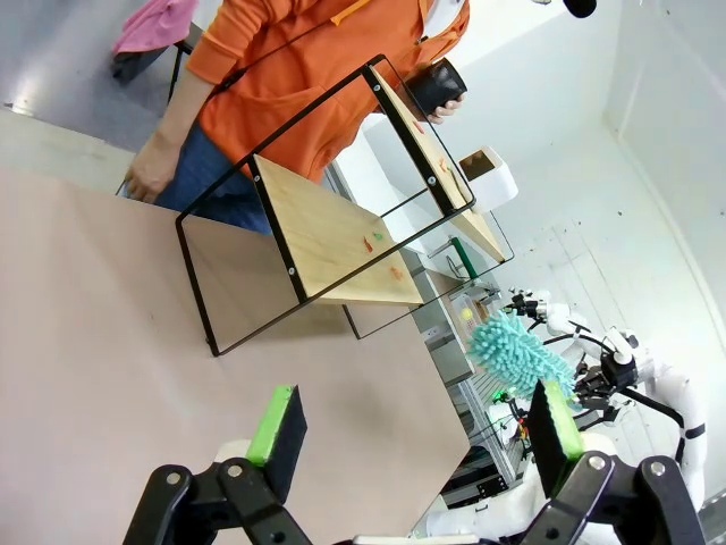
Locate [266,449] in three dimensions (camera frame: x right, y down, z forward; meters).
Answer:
(-0.028, 0.050, 0.112)

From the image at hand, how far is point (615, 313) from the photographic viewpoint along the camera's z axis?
2.453 m

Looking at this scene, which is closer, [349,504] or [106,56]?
[349,504]

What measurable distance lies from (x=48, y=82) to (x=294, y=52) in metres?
1.247

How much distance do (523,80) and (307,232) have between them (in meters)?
2.369

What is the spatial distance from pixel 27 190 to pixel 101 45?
1.720 meters

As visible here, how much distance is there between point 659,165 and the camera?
2441 millimetres

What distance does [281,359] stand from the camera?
0.623 m

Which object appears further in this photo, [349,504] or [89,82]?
[89,82]

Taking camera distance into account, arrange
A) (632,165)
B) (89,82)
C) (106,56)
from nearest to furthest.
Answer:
(89,82) < (106,56) < (632,165)

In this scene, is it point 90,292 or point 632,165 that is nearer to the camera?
point 90,292

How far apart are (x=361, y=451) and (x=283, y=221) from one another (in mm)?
441

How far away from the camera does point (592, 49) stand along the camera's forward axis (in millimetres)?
2211

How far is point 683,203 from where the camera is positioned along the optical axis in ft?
7.562

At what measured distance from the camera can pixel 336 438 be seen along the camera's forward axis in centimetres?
64.0

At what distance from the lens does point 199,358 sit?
18.65 inches

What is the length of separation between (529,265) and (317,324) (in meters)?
2.409

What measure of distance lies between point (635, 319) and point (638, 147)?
1.364 meters

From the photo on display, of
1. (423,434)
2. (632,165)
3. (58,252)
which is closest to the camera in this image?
(58,252)

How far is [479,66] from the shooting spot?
2043 millimetres

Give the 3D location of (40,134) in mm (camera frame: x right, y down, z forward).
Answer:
(-1076, -481, 1010)

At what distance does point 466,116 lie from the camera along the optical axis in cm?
236.0

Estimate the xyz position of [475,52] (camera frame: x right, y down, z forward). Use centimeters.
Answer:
(61.9, -123.3, 196.1)
